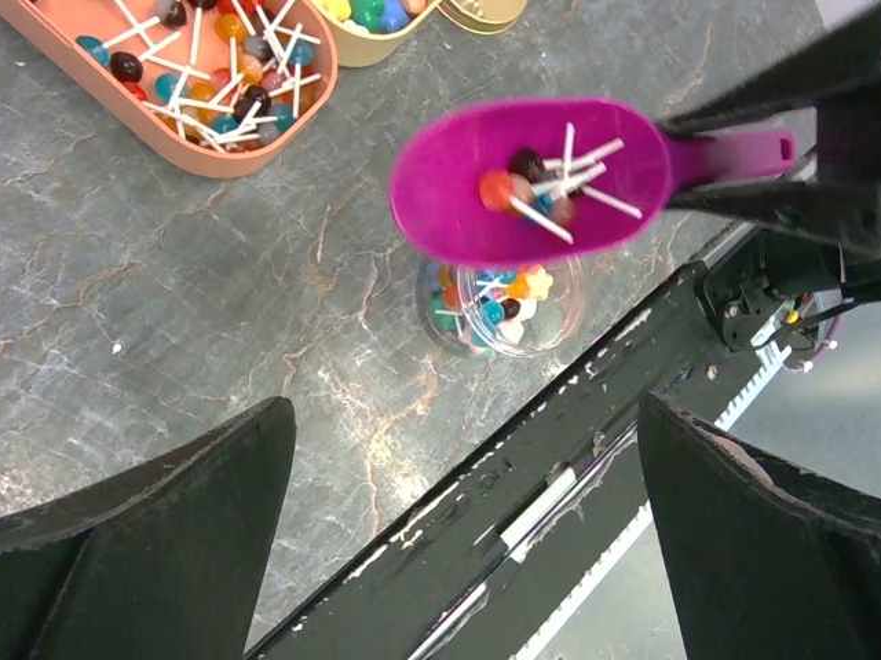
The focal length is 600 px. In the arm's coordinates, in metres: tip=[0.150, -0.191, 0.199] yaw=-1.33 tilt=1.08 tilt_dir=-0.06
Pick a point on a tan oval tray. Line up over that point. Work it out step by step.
Tan oval tray: pixel (215, 165)
Spot straight below the gripper: (288, 405)
Error right in the image ≈ -0.046 m
Error up in the image ≈ 0.112 m
Image right, in the arm's axes = (cos(yaw), sin(yaw)) = (cos(-1.33), sin(-1.33)) = (0.238, -0.971)
Image up, in the arm's axes = (-sin(yaw), cos(yaw)) = (0.971, 0.238)
Move = error right · image right + error up · image up = -0.046 · (0.238, -0.971) + 0.112 · (0.971, 0.238) = (0.098, 0.071) m
New position = tip + move = (0.150, -0.191) + (0.098, 0.071) = (0.248, -0.120) m
Distance to move = √(0.098² + 0.071²) = 0.121 m
Lined up to begin with (within 0.02 m)? 0.121 ≥ 0.02, so no
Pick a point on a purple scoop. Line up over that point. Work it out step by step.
Purple scoop: pixel (467, 234)
Spot straight below the gripper: (288, 405)
Error right in the image ≈ 0.032 m
Error up in the image ≈ 0.062 m
Image right, in the arm's axes = (cos(yaw), sin(yaw)) = (cos(-1.33), sin(-1.33)) = (0.238, -0.971)
Image up, in the arm's axes = (-sin(yaw), cos(yaw)) = (0.971, 0.238)
Move = error right · image right + error up · image up = 0.032 · (0.238, -0.971) + 0.062 · (0.971, 0.238) = (0.068, -0.016) m
New position = tip + move = (0.150, -0.191) + (0.068, -0.016) = (0.218, -0.207) m
Distance to move = √(0.068² + (-0.016)²) = 0.070 m
Lined up to begin with (within 0.02 m)? 0.070 ≥ 0.02, so no
